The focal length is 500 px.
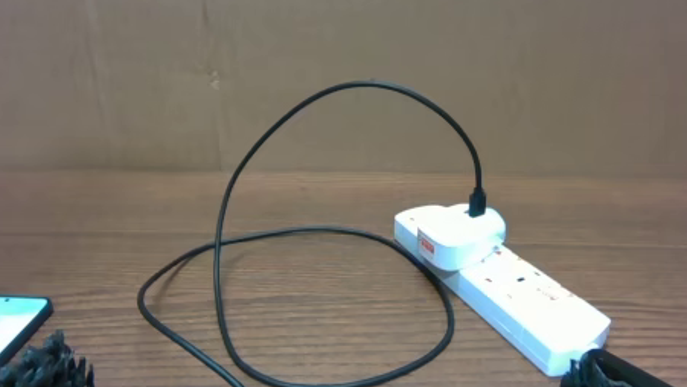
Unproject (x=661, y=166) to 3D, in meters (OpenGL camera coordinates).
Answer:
(0.402, 0.034, -0.625)

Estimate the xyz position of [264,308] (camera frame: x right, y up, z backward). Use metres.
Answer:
(-0.063, -0.092, -0.393)

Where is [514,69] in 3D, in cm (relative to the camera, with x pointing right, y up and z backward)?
(19.9, 14.5, -57.7)

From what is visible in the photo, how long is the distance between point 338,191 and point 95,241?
0.265 m

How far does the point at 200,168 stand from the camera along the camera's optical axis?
645 mm

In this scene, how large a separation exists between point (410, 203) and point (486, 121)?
0.493ft

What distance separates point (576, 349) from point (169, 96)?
0.512 metres

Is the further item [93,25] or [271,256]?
[93,25]

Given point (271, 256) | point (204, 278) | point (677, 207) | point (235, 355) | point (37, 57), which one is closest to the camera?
point (235, 355)

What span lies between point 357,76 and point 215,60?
6.65 inches

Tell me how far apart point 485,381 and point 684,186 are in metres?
0.435

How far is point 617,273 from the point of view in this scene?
0.436 metres

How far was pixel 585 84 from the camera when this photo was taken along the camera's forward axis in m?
0.583

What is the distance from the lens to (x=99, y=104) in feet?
2.005

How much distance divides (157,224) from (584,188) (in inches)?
19.33

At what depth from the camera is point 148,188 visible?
1.952 ft

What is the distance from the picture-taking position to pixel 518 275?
38.9 cm

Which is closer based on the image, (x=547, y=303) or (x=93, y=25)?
(x=547, y=303)

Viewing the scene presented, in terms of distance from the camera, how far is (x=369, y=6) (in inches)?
21.73

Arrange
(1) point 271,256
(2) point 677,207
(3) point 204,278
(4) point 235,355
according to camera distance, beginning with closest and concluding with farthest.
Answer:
(4) point 235,355, (3) point 204,278, (1) point 271,256, (2) point 677,207

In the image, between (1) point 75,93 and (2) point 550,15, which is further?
(1) point 75,93

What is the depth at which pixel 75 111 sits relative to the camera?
2.022 ft

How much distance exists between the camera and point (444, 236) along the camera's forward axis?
393mm
